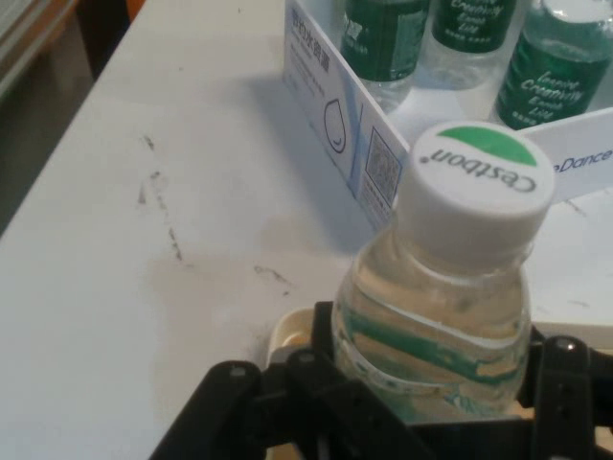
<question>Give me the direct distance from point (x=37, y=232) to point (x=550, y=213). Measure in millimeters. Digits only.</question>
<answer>337</answer>
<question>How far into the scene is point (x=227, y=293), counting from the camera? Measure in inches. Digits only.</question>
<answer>13.4</answer>
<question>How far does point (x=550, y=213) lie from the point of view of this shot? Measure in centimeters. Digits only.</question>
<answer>40.1</answer>
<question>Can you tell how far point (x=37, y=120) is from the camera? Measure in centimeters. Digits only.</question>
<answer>82.8</answer>
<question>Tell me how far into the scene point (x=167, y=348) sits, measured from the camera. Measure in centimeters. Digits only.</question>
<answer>31.5</answer>
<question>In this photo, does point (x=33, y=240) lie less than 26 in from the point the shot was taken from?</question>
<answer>Yes.</answer>
